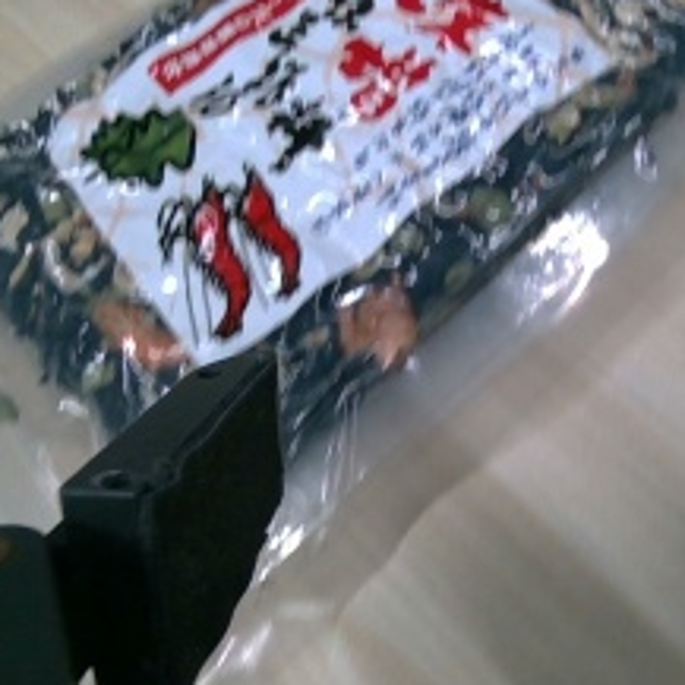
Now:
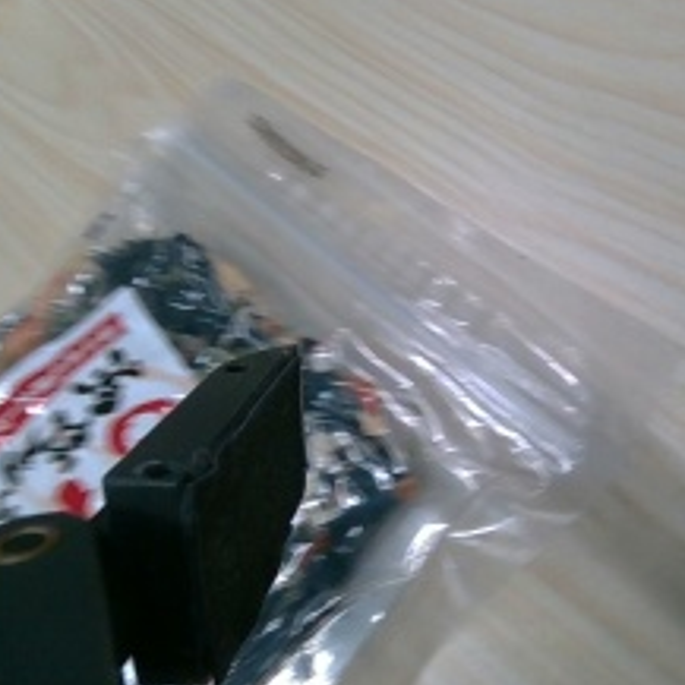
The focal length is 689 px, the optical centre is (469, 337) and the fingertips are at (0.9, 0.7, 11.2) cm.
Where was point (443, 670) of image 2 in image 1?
out of view
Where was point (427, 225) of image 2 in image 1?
out of view
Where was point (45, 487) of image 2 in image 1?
[327, 47]
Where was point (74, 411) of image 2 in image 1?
out of view
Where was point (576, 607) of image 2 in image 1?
out of view
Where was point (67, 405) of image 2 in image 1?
out of view
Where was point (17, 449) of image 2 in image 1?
[287, 24]
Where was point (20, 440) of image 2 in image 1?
[290, 18]
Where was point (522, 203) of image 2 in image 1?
out of view
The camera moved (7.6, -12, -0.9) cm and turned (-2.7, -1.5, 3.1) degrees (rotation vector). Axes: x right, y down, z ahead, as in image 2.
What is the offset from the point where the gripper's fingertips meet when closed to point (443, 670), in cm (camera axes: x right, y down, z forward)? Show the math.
Match in image 1: out of view, so can't triangulate
Depth ≈ 15.2 cm
Right of the camera = (x − centre x) × depth / focal length = (443 − 469) × 15.2 / 689 = -0.6 cm
Down from the camera = (y − centre y) × depth / focal length = (670 − 337) × 15.2 / 689 = 7.3 cm
From the fingertips = (right, down, depth) − fingertips = (-0.6, 7.3, 15.2) − (0.9, 0.7, 11.2) = (-1.5, 6.6, 4.0) cm
Between the fingers? no
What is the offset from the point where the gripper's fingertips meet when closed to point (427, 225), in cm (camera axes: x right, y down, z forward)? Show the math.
Match in image 1: out of view, so can't triangulate
Depth ≈ 20.0 cm
Right of the camera = (x − centre x) × depth / focal length = (427 − 469) × 20.0 / 689 = -1.2 cm
Down from the camera = (y − centre y) × depth / focal length = (225 − 337) × 20.0 / 689 = -3.3 cm
From the fingertips = (right, down, depth) − fingertips = (-1.2, -3.3, 20.0) − (0.9, 0.7, 11.2) = (-2.1, -4.0, 8.8) cm
Between the fingers? no
